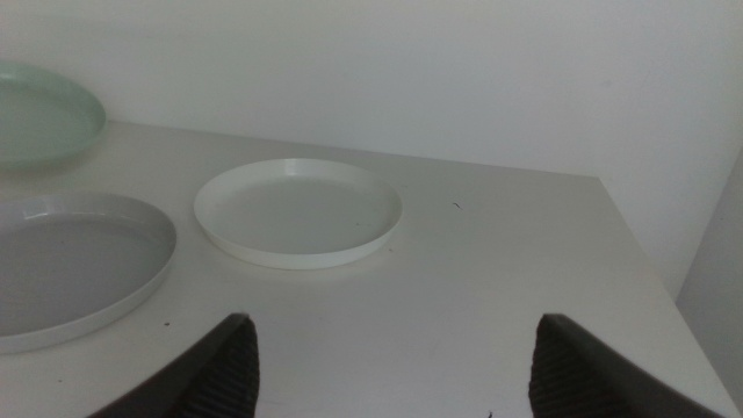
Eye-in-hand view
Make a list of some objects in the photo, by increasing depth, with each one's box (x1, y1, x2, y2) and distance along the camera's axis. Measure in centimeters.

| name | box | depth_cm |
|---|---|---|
| white round tray | [0, 193, 176, 353] | 39.8 |
| white round tray | [194, 159, 402, 269] | 49.3 |
| light green round tray | [0, 59, 107, 168] | 61.6 |

